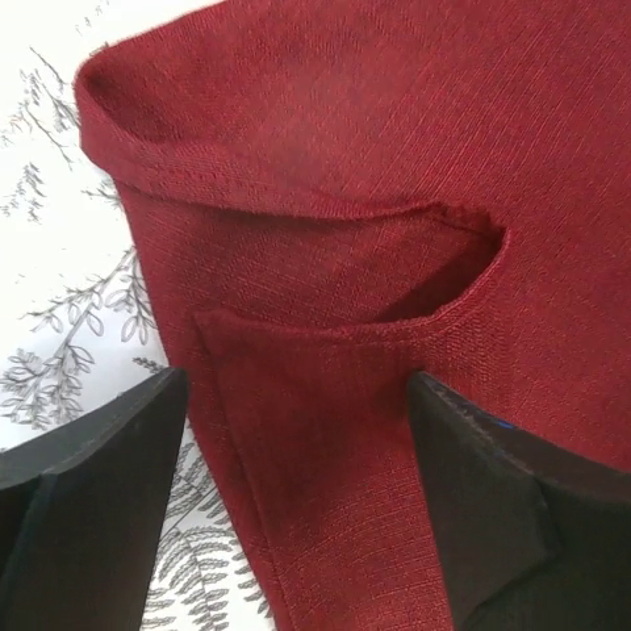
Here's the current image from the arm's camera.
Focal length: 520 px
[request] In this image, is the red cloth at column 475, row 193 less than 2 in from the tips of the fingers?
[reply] No
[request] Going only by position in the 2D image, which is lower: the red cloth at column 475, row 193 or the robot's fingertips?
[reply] The robot's fingertips
